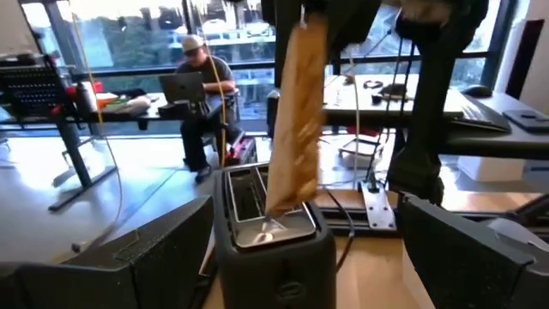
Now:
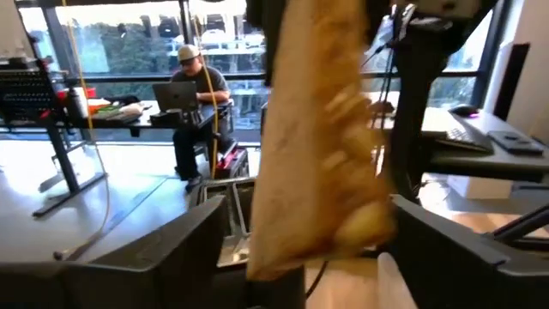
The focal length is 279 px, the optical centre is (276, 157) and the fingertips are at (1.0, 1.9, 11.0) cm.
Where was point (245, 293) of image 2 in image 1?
[283, 269]
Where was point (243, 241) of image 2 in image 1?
[272, 221]
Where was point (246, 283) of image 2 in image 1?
[283, 260]
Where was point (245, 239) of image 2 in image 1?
[274, 219]
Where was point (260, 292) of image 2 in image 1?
[295, 269]
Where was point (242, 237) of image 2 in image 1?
[270, 217]
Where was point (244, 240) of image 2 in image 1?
[273, 220]
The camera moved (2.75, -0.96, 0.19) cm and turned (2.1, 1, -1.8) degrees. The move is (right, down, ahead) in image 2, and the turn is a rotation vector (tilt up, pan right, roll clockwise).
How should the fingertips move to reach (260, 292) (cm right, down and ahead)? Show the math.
In image 1: (295, 269)
Lens distortion: small
With the camera's turn undone = (295, 269) rotated by (-2.1, -1, 1.8) degrees = (287, 281)
Parallax in x = 287 - 260 = 27 px
Pixels from centre = 287 - 276 = 11 px
Depth = (focal length · move right - pixels from centre · move ahead) / parallax = (279 · 2.75 - 11 · 0.19) / 27 = (767.25 - 2.09) / 27 = 765.16 / 27 = 28.3 cm
Right of the camera = (x - centre x) · depth / focal length = (260 - 276) · 28.3 / 279 = -1.6 cm
Down from the camera = (y - centre y) · depth / focal length = (292 - 157) · 28.3 / 279 = 13.7 cm
From the fingertips = (right, down, depth) - fingertips = (-1.6, 13.7, 28.3) - (1.0, 1.9, 11.0) = (-2.6, 11.8, 17.3) cm
Between the fingers? no
